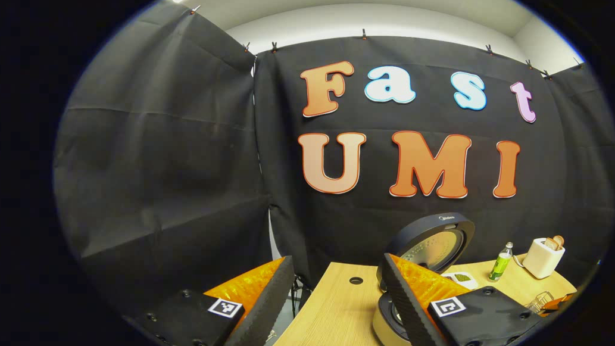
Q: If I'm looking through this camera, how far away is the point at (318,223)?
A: 989 mm
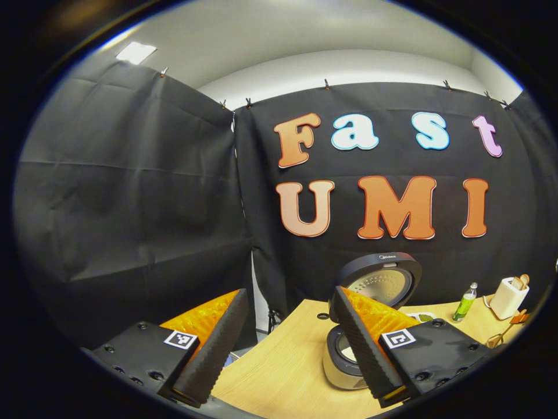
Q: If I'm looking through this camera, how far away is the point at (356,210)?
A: 800 mm
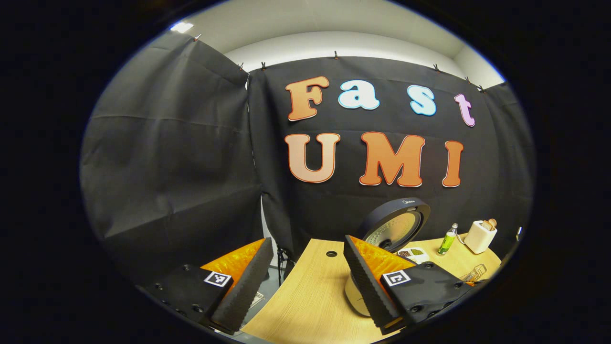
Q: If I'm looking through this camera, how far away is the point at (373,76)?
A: 680 mm
